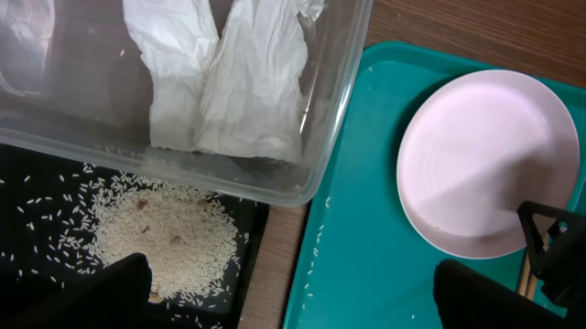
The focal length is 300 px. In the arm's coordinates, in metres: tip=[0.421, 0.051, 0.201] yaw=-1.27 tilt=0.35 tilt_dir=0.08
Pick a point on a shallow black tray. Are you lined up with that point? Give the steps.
Shallow black tray: at (23, 163)
Going straight down, the gripper lands at: (280, 198)
Offset right in the image ≈ -0.239 m
Offset up in the image ≈ 0.013 m
Image right, in the arm's axes = (cos(yaw), sin(yaw)) = (cos(-1.27), sin(-1.27)) = (0.296, -0.955)
Image up, in the arm's axes = (-sin(yaw), cos(yaw)) = (0.955, 0.296)
Move = offset right * image right + offset up * image up = -0.239 * (0.296, -0.955) + 0.013 * (0.955, 0.296) = (-0.058, 0.232) m
Target = tip + move = (0.421, 0.051) + (-0.058, 0.232) = (0.363, 0.283) m
Distance to move = sqrt((-0.058)^2 + 0.232^2) = 0.239 m
Lined up (within 0.02 m)? 0.239 >= 0.02, so no
